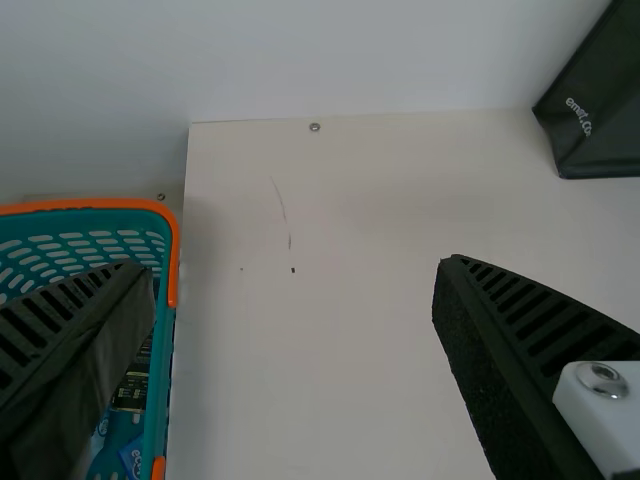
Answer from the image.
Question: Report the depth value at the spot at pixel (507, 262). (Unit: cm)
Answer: 45.3 cm from the camera.

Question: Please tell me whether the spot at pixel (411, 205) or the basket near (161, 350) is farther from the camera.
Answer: The spot at pixel (411, 205) is the farther one.

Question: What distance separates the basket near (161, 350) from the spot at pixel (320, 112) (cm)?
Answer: Around 35.9 cm, point to point.

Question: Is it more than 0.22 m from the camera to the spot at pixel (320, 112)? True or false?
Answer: True

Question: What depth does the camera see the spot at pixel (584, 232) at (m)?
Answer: That's 0.472 m.

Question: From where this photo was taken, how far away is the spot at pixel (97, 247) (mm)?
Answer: 482 mm.

